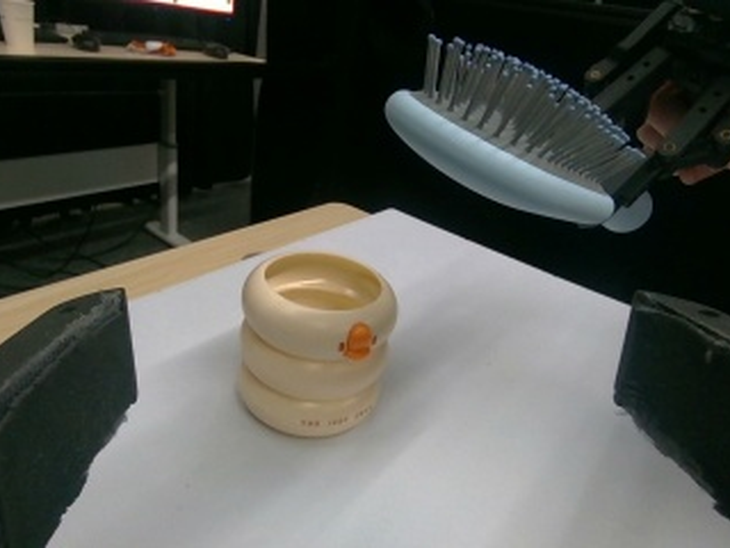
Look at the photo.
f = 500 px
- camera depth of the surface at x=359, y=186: 67.4 inches.
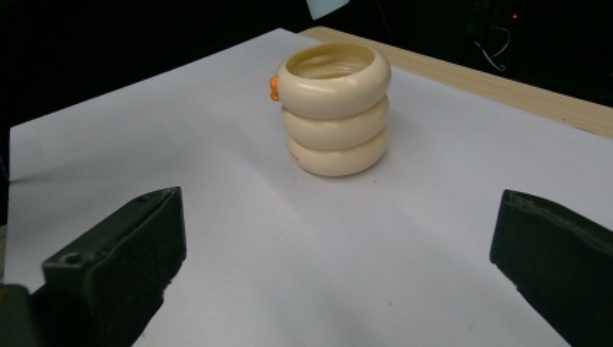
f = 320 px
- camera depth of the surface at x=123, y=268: 2.5 inches.
